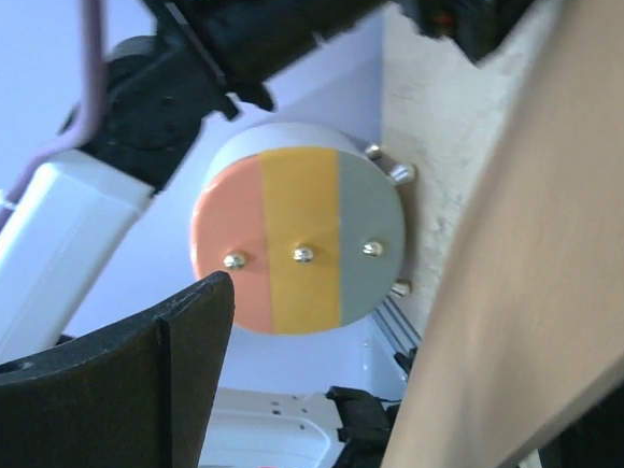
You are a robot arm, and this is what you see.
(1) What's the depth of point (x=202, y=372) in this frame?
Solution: Point (x=202, y=372) appears at a camera distance of 0.126 m.
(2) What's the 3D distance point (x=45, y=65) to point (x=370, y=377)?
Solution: From point (x=45, y=65) to point (x=370, y=377) it is 0.643 m.
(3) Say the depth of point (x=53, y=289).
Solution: Seen from the camera, point (x=53, y=289) lies at a depth of 0.293 m.
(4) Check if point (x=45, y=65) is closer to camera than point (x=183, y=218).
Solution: yes
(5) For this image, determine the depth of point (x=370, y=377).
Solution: Point (x=370, y=377) has a depth from the camera of 0.811 m.
